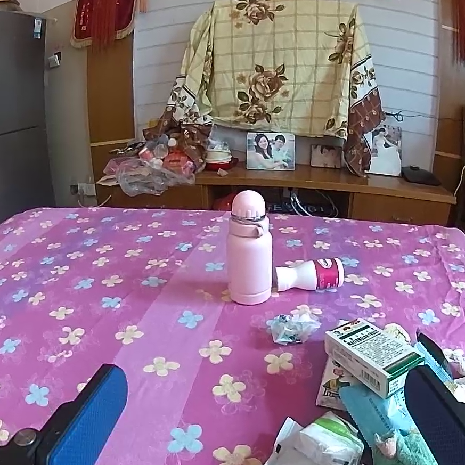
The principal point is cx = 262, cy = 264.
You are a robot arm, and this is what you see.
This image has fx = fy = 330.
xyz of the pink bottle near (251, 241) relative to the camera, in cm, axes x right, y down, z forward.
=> [-1.7, -4.5, 45.5]
